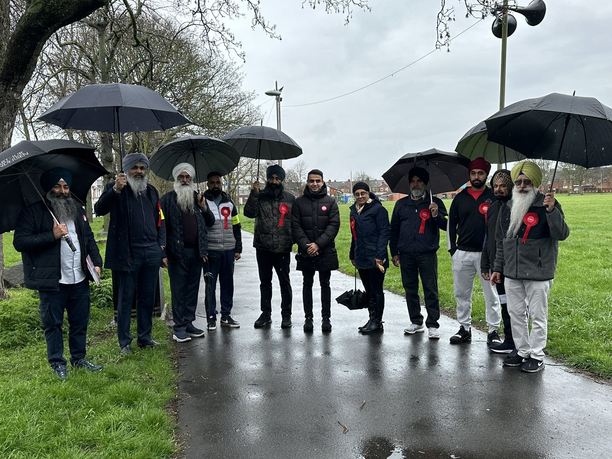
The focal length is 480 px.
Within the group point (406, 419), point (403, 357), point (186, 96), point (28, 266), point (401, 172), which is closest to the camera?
point (406, 419)

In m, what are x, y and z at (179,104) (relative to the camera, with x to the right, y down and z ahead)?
(-4.27, -4.24, 16.23)

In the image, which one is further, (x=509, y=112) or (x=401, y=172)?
(x=401, y=172)

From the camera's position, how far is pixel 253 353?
551 cm

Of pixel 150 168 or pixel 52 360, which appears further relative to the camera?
pixel 150 168

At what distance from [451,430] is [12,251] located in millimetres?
20837

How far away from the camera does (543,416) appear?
380 centimetres

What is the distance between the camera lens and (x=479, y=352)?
214 inches

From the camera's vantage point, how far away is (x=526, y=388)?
4.36 metres

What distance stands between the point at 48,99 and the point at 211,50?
1201 cm

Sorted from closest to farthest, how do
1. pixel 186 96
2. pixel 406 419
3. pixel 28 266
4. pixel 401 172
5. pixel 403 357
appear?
pixel 406 419 → pixel 28 266 → pixel 403 357 → pixel 401 172 → pixel 186 96

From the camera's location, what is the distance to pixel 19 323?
19.6ft

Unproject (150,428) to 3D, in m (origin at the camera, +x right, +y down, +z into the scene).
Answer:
(-1.15, 1.47, 3.55)

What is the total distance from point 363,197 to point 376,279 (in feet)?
3.61

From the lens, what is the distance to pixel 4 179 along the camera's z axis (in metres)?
4.23

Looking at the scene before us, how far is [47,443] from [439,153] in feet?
16.6

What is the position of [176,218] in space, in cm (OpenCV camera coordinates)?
(-163, -14, 603)

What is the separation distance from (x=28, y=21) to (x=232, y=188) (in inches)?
1811

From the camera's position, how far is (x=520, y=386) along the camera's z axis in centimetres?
442

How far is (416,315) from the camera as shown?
246 inches

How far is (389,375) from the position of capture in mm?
4773

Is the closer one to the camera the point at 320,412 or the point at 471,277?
the point at 320,412

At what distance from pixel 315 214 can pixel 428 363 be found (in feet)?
8.10
